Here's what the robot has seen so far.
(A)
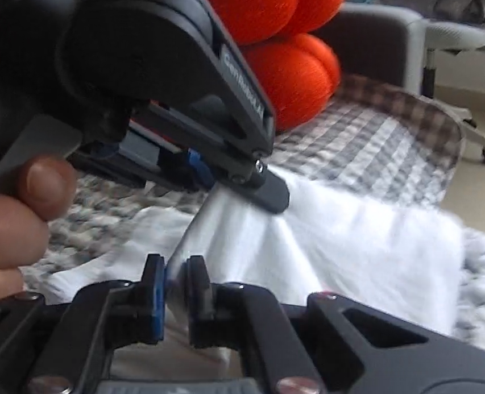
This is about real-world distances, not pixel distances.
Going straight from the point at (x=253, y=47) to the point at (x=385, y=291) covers 352 millimeters.
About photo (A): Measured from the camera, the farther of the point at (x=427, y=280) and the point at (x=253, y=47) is the point at (x=253, y=47).
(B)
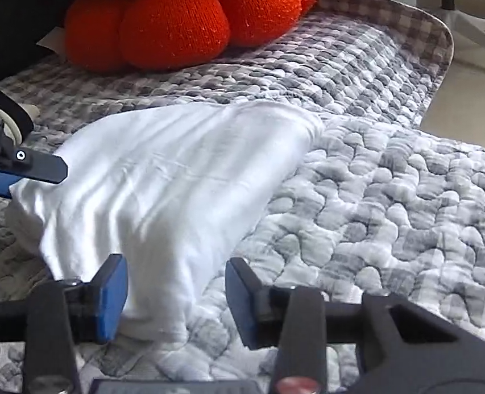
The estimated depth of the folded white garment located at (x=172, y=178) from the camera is 248 millimeters.
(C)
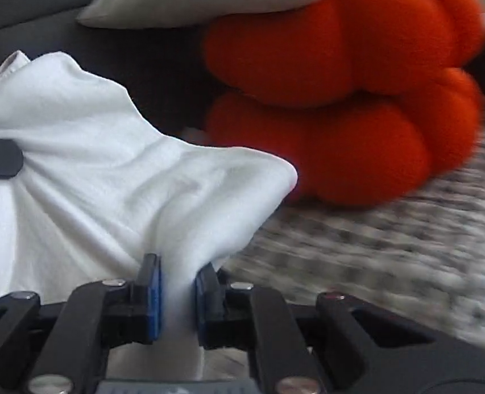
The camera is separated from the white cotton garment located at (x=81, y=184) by 164 millimeters.
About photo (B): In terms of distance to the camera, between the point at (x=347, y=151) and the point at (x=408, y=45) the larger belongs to the point at (x=408, y=45).
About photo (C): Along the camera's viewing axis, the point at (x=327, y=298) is 91 millimeters out.
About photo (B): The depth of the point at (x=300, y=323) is 82 millimeters.
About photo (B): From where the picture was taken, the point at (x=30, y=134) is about 404 millimeters away.
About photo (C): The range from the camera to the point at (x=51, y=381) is 56 millimeters.
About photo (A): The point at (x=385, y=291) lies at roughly 223 millimeters from the camera.
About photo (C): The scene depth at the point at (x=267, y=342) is 74 millimeters.
